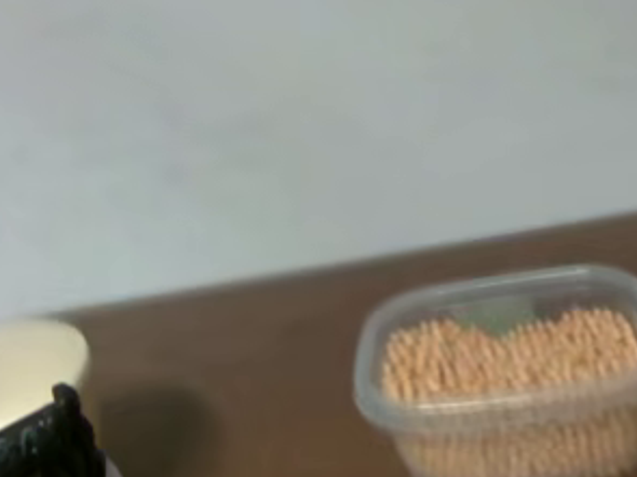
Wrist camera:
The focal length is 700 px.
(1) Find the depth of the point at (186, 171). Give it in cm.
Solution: 63.5 centimetres
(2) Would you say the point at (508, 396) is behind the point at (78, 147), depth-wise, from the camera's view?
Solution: No
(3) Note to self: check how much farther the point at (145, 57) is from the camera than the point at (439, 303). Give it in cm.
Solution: 19.4 centimetres
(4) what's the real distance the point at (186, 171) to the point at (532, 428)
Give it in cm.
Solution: 40.8 centimetres
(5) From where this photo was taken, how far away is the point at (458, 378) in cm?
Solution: 35.2 centimetres
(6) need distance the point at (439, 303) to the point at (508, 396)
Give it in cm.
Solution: 10.2 centimetres
